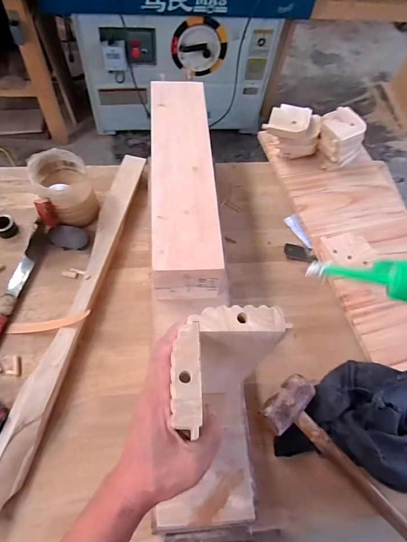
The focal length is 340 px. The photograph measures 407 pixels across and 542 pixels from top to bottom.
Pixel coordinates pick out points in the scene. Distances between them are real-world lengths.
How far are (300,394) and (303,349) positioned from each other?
0.12 m

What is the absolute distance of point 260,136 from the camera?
3.105 ft

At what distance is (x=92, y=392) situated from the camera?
636 millimetres

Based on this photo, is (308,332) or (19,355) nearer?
(19,355)

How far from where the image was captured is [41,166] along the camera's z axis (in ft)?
2.43

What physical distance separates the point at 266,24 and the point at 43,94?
1065mm

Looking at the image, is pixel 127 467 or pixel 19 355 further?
pixel 19 355

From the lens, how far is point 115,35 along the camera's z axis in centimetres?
146.8

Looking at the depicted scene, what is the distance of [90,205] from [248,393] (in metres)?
0.54

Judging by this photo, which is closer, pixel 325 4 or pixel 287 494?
pixel 287 494

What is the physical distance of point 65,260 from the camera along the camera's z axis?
2.500 ft

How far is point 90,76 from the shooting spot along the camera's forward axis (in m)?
1.60

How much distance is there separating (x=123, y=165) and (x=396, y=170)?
1.75m

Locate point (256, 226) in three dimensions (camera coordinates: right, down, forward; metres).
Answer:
(0.129, -0.107, 0.849)

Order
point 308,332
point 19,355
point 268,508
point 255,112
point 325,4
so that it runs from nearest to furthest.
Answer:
point 268,508 < point 19,355 < point 308,332 < point 325,4 < point 255,112

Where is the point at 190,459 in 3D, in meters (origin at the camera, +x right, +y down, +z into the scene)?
(-0.010, 0.152, 0.273)

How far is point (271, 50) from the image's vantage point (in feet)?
5.28

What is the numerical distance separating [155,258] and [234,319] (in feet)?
1.02

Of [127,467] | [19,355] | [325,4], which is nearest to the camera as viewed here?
[127,467]

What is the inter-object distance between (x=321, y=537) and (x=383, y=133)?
7.054ft

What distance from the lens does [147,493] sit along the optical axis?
0.27 metres

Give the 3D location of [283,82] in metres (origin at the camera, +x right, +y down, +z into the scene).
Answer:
(0.508, -1.192, 2.226)

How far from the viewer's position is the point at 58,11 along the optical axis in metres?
1.39
